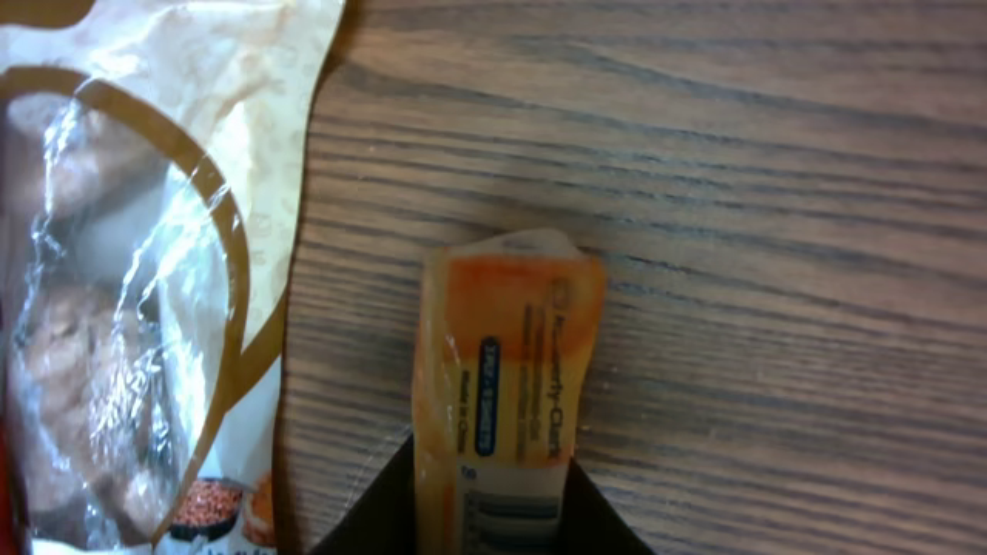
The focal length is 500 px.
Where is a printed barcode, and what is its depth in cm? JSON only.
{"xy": [509, 521], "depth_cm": 6.6}
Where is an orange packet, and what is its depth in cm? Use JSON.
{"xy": [512, 287], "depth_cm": 6.6}
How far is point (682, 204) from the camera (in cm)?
11.1
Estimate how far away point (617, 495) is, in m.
0.114
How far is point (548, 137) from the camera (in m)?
0.115
